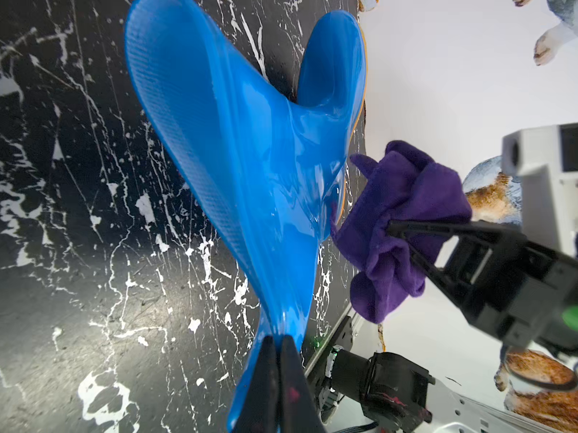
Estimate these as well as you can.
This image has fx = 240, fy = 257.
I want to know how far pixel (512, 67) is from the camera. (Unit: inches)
17.2 in.
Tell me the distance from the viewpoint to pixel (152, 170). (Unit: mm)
172 mm.
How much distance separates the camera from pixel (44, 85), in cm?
12.2 cm.
